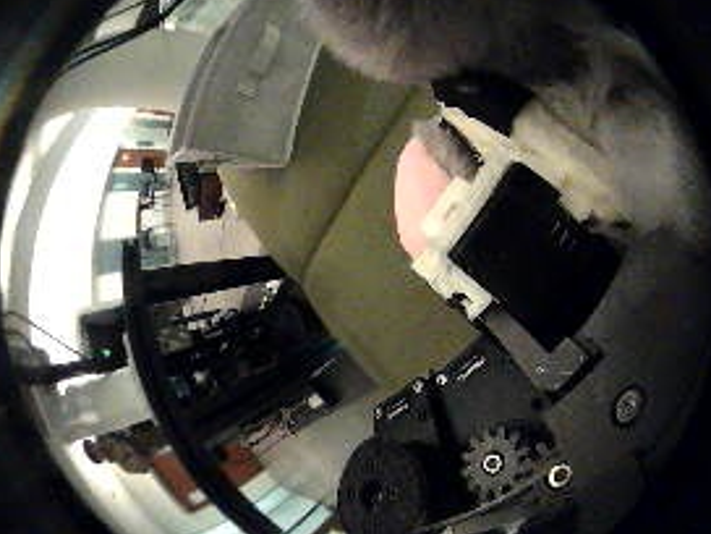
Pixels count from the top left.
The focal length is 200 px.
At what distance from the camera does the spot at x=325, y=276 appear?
Roughly 11.9 inches.

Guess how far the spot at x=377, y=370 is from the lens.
Roughly 10.6 inches.

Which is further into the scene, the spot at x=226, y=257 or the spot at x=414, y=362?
The spot at x=226, y=257.

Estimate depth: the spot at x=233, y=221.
Roughly 56.1 inches.

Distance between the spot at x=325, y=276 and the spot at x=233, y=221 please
Roughly 59.7 inches.

